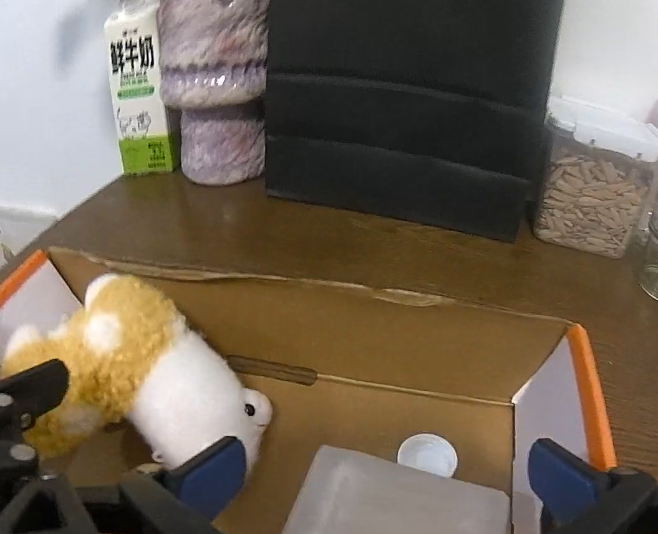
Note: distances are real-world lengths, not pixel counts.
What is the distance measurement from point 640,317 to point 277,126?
373 millimetres

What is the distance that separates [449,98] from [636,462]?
0.311 metres

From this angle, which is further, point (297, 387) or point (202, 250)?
point (202, 250)

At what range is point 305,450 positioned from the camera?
0.762ft

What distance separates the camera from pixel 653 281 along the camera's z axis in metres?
0.345

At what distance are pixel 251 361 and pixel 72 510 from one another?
0.716ft

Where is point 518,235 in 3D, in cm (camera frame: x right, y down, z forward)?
(18.0, -3.4, 41.9)

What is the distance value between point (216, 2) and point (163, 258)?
24.8cm

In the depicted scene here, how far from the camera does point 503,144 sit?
0.366m

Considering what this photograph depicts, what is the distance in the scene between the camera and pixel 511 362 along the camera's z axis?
23.1 centimetres

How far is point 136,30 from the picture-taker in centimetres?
45.4

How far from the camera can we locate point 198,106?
0.445 meters

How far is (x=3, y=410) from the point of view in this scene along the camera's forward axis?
11.0 centimetres

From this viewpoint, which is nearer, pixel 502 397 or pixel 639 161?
pixel 502 397

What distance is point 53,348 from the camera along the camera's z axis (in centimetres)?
18.5

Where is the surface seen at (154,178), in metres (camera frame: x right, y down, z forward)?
(-0.217, -0.113, 0.541)

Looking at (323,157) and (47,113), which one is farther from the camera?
(47,113)

